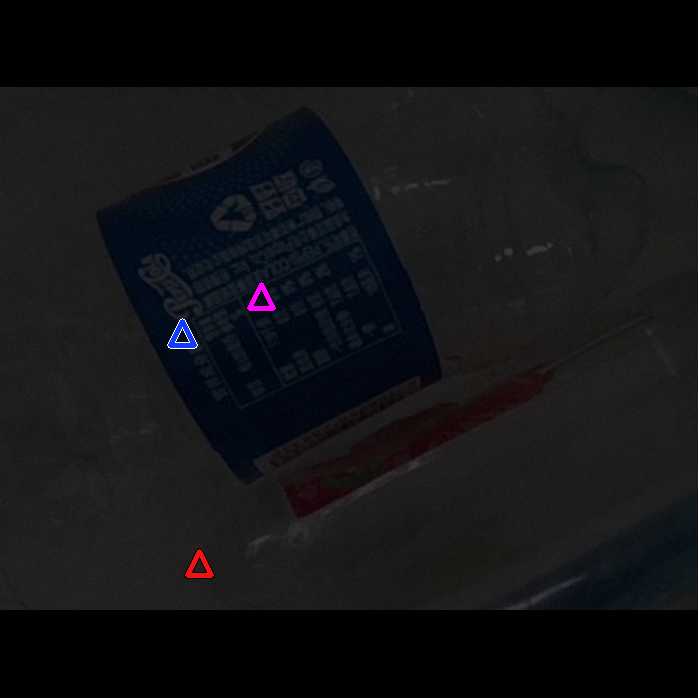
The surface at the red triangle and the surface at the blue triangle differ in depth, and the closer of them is the surface at the blue triangle.
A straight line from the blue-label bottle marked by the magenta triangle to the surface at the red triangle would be 8.0 cm long.
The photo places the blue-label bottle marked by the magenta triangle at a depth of 13.4 cm.
